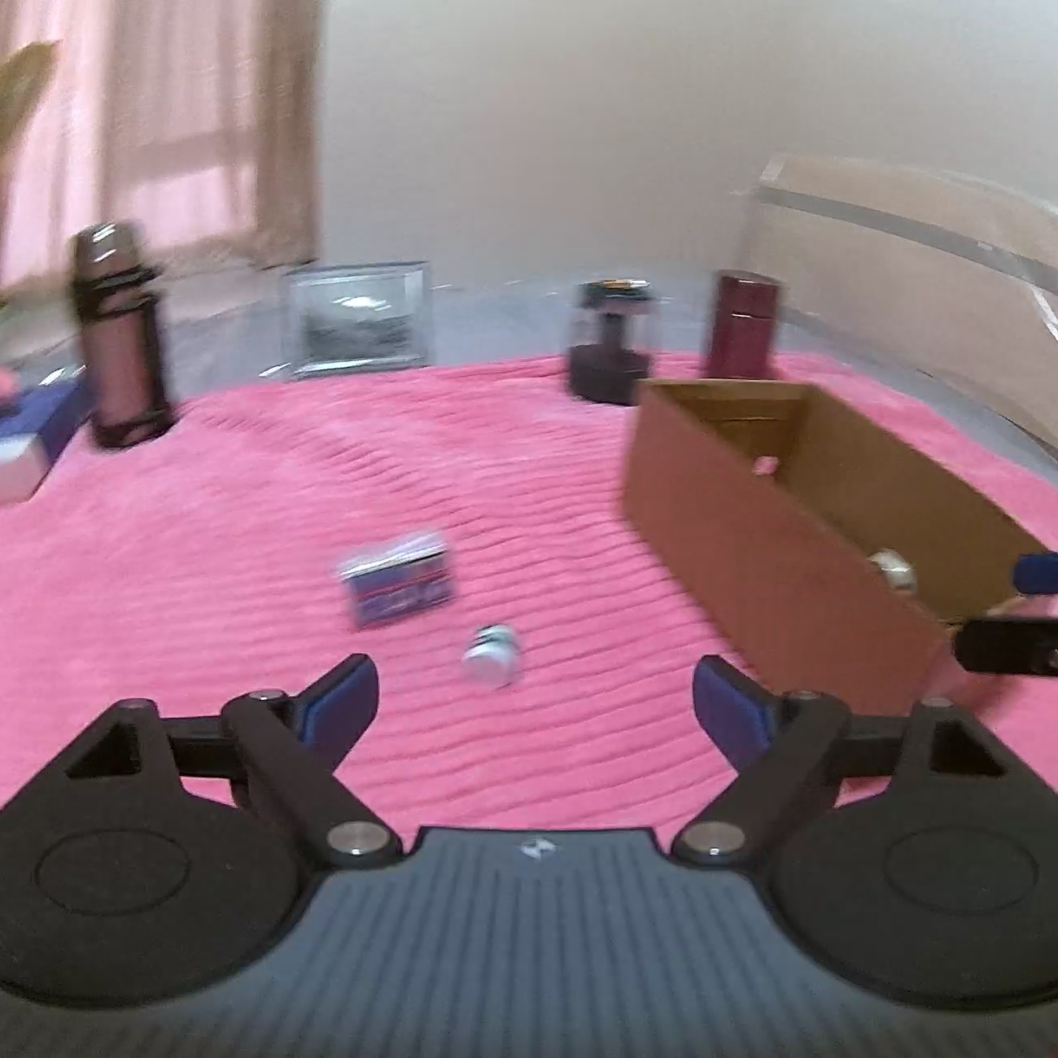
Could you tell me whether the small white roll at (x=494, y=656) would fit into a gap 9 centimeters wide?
Yes
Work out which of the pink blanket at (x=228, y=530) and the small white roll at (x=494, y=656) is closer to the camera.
The small white roll
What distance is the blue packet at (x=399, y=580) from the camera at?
42.4 centimeters
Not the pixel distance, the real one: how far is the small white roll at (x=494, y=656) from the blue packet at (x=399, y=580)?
9.3 centimeters
